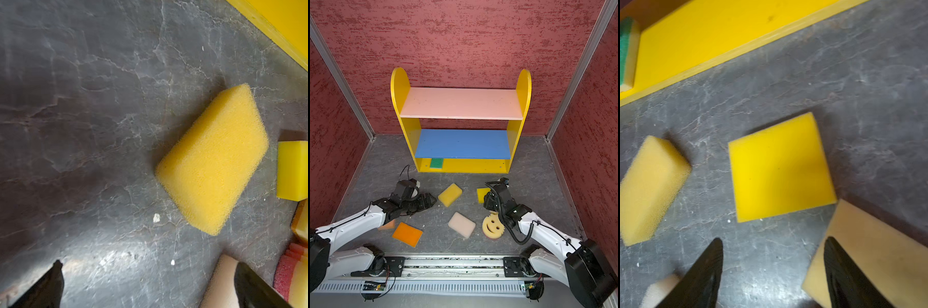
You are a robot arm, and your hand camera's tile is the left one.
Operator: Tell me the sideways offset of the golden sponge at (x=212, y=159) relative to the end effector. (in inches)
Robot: I'd say 2.0 in right.
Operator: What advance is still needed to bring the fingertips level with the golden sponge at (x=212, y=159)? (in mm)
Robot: 75 mm along the approach axis.
